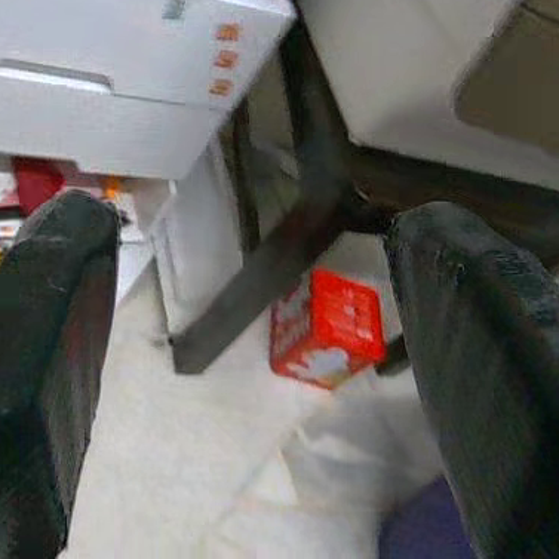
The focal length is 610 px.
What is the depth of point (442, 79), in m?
0.441
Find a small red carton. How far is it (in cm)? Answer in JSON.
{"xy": [325, 325], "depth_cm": 81.6}
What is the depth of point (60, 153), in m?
0.691
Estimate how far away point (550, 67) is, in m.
0.388
